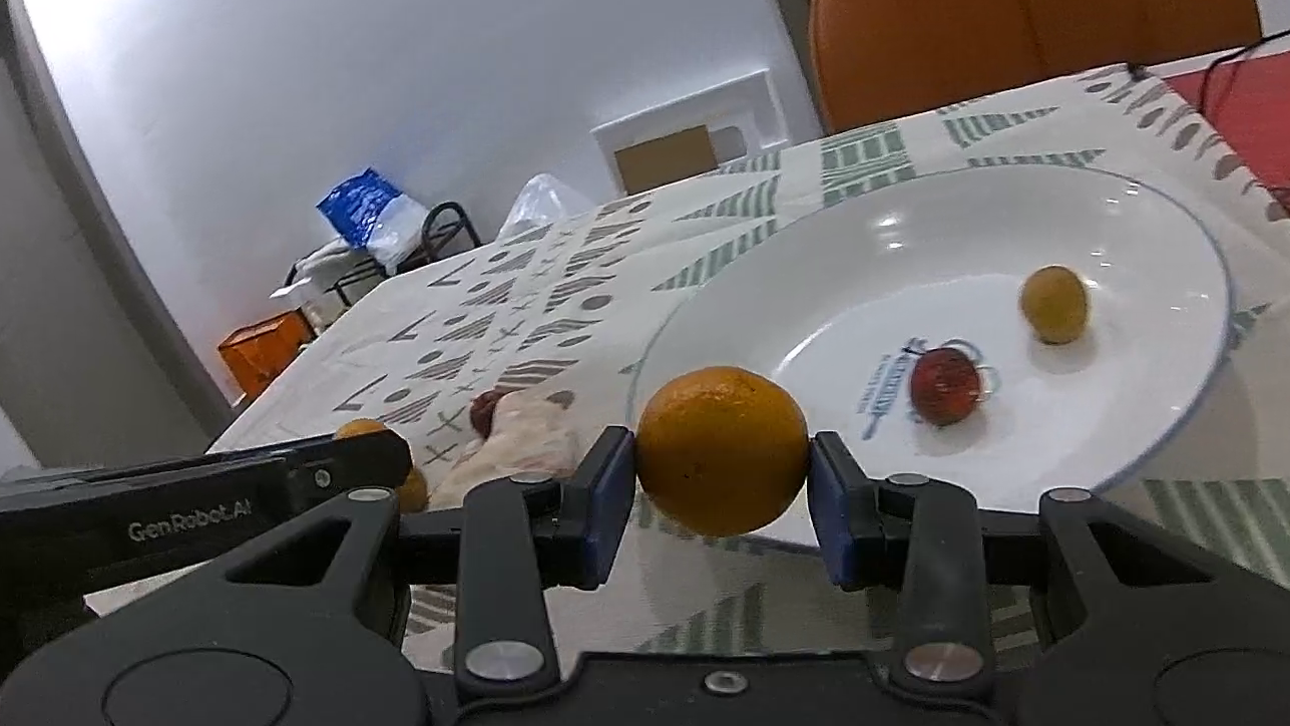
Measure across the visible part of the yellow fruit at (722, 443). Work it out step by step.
Physical size: about 3.2 cm
Edges: (722, 367), (722, 535)
Apparent size = 535 - 367 = 168 px
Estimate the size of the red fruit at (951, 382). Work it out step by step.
Physical size: about 2.4 cm
Edges: (910, 399), (977, 372)
Apparent size = sqrt((977 - 910)^2 + (399 - 372)^2) = 72 px
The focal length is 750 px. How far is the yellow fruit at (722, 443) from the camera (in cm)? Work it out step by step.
Depth = focal length * physical size / apparent size = 750 * 3.2 / 168 = 14.3 cm
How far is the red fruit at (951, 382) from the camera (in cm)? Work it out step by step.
Depth = focal length * physical size / apparent size = 750 * 2.4 / 72 = 25.0 cm
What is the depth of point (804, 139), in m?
1.79
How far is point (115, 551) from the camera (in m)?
0.10
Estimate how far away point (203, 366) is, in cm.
238.4
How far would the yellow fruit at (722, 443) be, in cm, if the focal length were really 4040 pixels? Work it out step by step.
Depth = focal length * physical size / apparent size = 4040 * 3.2 / 168 = 77.0 cm
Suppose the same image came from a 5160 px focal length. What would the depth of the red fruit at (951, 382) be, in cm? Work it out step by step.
Depth = focal length * physical size / apparent size = 5160 * 2.4 / 72 = 172.0 cm
